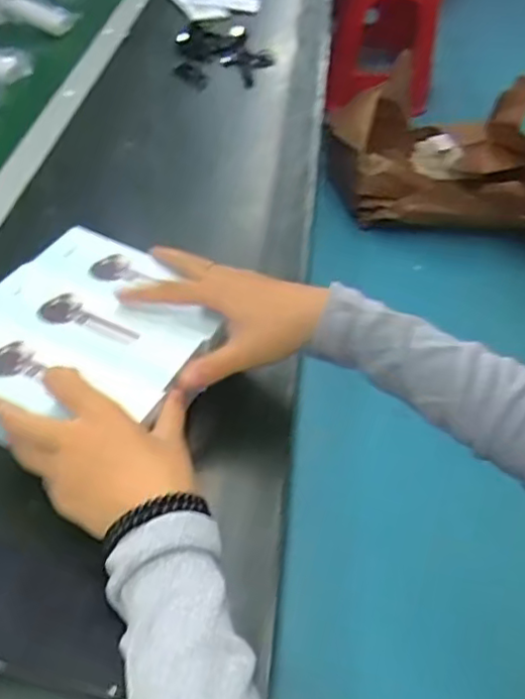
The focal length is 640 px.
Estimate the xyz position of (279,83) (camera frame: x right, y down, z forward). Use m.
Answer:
(0.018, -0.351, 0.877)

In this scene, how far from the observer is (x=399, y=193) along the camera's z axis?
1.941 m

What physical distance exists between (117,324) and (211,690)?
26.4 centimetres

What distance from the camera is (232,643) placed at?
28.3cm

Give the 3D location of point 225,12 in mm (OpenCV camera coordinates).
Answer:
(-65, -547, 1073)

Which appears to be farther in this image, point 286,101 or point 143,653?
point 286,101

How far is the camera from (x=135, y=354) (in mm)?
439

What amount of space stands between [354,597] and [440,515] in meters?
0.104

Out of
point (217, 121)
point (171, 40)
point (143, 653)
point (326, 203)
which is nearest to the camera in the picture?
point (143, 653)

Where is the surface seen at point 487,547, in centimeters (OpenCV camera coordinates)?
(18.6, 16.7, 55.5)

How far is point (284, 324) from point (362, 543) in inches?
9.56

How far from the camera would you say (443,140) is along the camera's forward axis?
212.3cm

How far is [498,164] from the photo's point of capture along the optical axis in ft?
7.248

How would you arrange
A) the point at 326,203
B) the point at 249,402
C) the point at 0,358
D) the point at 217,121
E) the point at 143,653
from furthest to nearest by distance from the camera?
the point at 326,203, the point at 217,121, the point at 249,402, the point at 0,358, the point at 143,653

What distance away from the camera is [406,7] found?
252.3 cm

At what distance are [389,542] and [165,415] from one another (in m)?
0.264

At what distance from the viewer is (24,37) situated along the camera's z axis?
1.002 metres

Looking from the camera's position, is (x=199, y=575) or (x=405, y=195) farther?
(x=405, y=195)

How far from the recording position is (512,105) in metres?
1.979

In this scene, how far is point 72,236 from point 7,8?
2.171 ft

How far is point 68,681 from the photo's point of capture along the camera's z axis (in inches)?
13.41

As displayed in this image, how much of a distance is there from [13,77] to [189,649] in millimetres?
840
